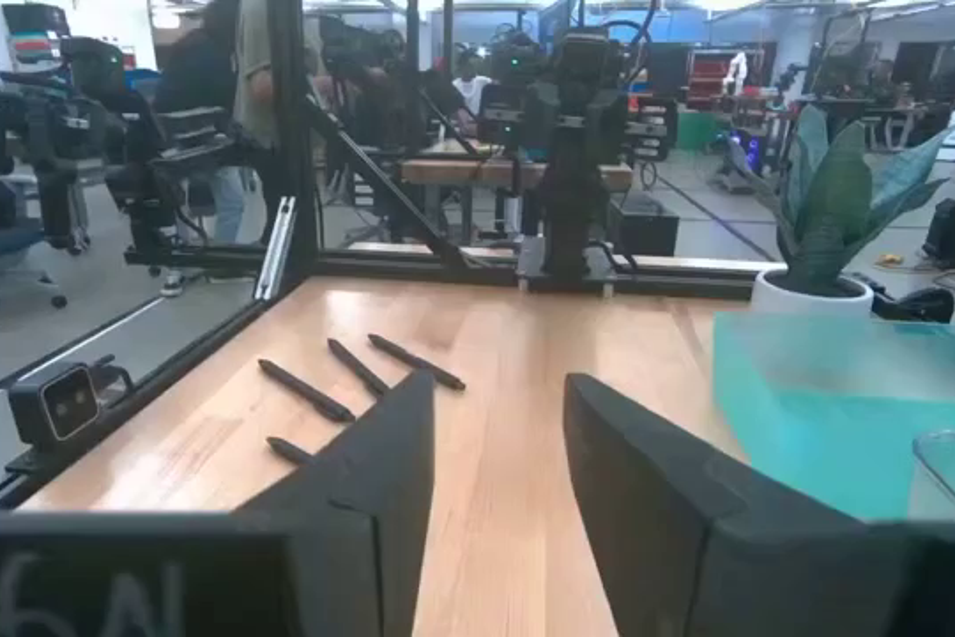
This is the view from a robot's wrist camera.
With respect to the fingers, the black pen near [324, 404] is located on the left.
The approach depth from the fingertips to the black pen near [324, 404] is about 0.306m.
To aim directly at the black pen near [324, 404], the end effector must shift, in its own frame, down.
